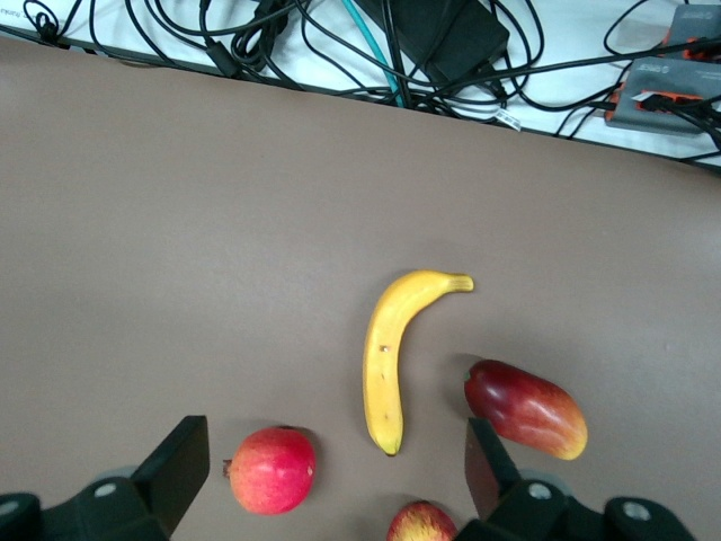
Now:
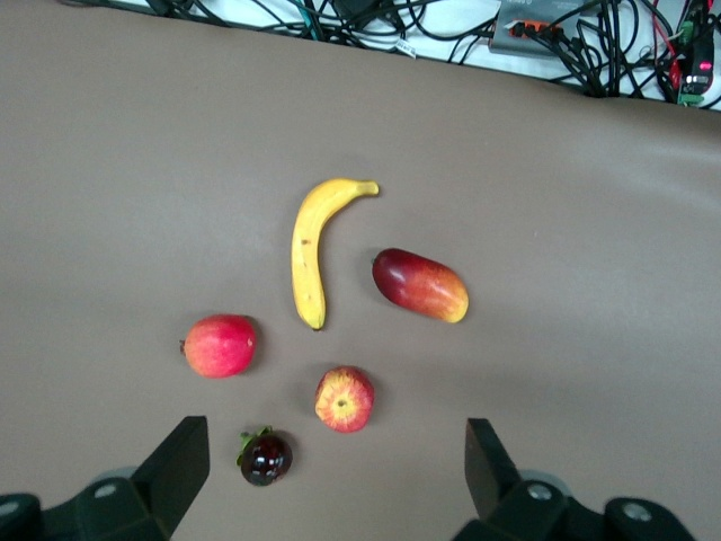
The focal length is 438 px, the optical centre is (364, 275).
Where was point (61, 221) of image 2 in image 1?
[98, 301]
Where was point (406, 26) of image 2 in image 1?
[508, 95]
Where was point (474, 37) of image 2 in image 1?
[590, 109]
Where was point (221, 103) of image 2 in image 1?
[289, 174]
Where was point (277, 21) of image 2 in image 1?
[357, 86]
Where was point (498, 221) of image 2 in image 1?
[620, 328]
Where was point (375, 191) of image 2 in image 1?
[470, 286]
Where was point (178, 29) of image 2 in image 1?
[247, 92]
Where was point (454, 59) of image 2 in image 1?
[563, 132]
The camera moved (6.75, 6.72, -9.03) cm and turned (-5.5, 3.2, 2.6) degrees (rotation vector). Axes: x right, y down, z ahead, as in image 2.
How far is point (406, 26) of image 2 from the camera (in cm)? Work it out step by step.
Same point in image 1: (508, 95)
Lens distortion: small
With the camera's turn undone = (508, 95) rotated by (5.5, -3.2, -2.6) degrees = (478, 41)
Parallax in x = 478 - 406 = 72 px
Pixels from centre = 478 - 364 = 114 px
Depth = (focal length * move right - pixels from centre * move ahead) / parallax = (438 * 6.75 - 114 * (-9.03)) / 72 = (2956.5 - (-1029.42)) / 72 = 3985.92 / 72 = 55.4 cm
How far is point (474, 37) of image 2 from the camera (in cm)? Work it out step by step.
Same point in image 1: (590, 109)
Lens distortion: small
With the camera's turn undone = (590, 109) rotated by (5.5, -3.2, -2.6) degrees = (560, 54)
Parallax in x = 560 - 474 = 86 px
Pixels from centre = 560 - 364 = 196 px
Depth = (focal length * move right - pixels from centre * move ahead) / parallax = (438 * 6.75 - 196 * (-9.03)) / 86 = (2956.5 - (-1769.88)) / 86 = 4726.38 / 86 = 55.0 cm
